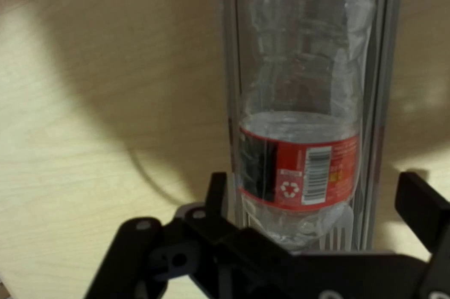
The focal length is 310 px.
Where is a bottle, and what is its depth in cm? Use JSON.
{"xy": [299, 136], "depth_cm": 14.1}
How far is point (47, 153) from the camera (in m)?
0.28
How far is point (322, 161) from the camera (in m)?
0.14
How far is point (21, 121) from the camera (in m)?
0.28
